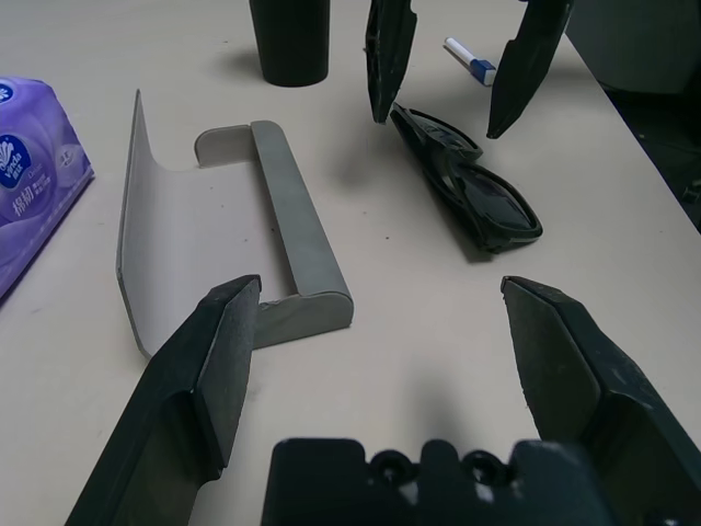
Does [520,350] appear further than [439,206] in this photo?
No

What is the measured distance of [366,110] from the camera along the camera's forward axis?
0.345m

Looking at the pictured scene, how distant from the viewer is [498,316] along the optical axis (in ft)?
0.628

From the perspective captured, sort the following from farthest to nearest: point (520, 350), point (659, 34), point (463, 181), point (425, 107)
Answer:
point (659, 34) → point (425, 107) → point (463, 181) → point (520, 350)

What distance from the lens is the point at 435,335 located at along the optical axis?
0.185 m

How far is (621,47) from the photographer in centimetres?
194.5

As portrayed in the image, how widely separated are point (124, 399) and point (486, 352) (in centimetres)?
14.5

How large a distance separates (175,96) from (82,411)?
0.287 m

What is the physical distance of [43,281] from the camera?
209mm

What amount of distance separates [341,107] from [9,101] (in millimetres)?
216

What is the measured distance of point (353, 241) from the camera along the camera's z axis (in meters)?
0.229

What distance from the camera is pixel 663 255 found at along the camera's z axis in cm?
21.8

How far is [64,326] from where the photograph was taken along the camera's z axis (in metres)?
0.190

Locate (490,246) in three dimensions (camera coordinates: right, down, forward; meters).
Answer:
(0.068, -0.008, 0.211)

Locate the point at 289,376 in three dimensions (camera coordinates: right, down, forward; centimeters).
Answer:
(-2.4, 4.5, 17.1)

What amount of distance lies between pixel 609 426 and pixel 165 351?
8.5 cm

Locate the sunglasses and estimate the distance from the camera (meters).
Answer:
[467,185], 0.235 meters

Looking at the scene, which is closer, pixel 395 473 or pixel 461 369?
pixel 395 473
